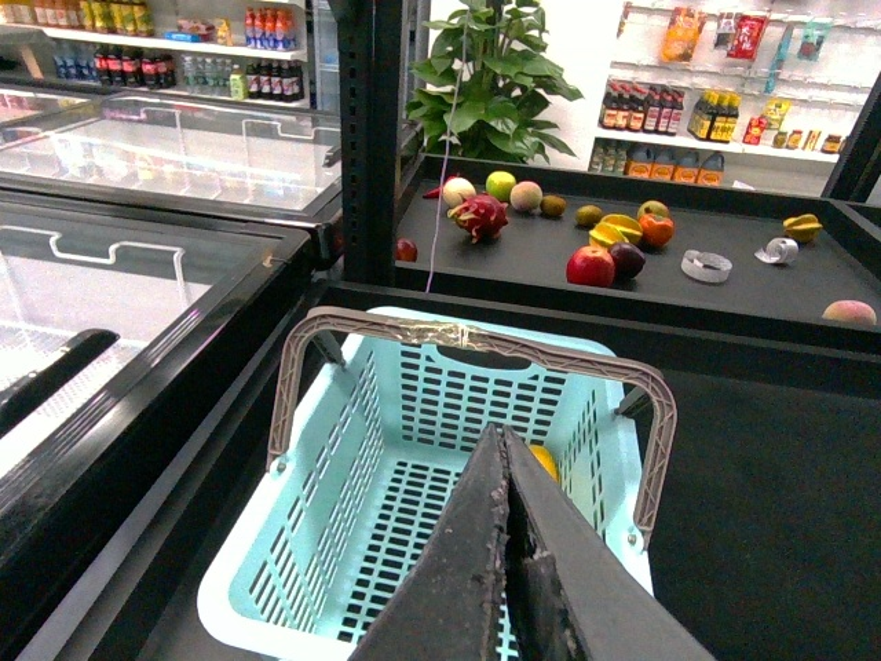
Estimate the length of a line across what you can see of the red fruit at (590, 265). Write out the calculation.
Real span ≈ 9.4 cm
Edge pixels: (568, 263), (614, 268)
Span in pixels = √((614 - 568)² + (268 - 263)²) = 46 px
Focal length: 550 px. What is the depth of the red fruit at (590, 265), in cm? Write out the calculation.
Distance from the camera = focal length · real span / span in pixels = 550 · 9.4 / 46 = 112.4 cm
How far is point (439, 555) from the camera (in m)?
0.068
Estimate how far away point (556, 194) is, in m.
1.660
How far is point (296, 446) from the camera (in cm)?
44.2
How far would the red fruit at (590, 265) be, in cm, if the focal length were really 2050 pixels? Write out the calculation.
Distance from the camera = focal length · real span / span in pixels = 2050 · 9.4 / 46 = 418.9 cm
